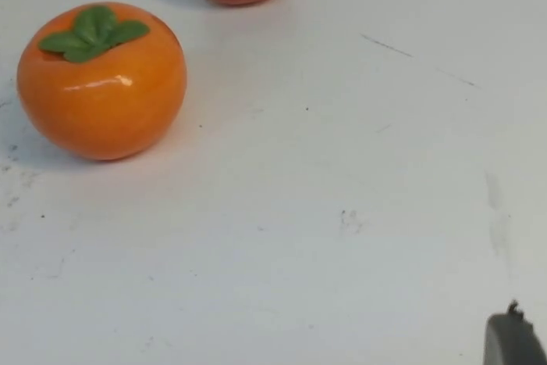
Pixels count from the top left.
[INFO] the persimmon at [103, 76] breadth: 81 mm.
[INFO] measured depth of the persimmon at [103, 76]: 330 mm.
